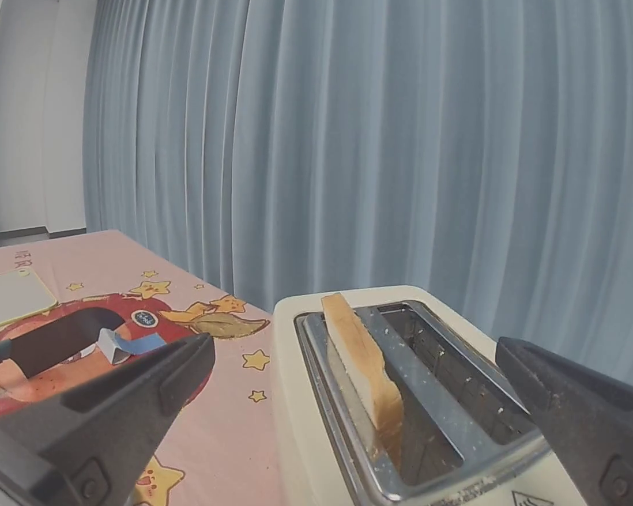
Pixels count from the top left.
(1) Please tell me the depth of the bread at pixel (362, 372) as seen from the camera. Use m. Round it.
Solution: 0.12
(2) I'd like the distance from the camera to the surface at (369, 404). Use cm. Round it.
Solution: 12
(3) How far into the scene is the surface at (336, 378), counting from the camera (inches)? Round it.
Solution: 6
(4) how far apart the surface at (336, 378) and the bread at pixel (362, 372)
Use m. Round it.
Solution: 0.03
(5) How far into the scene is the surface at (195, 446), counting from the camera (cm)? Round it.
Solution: 26
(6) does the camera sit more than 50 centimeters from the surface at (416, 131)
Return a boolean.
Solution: true
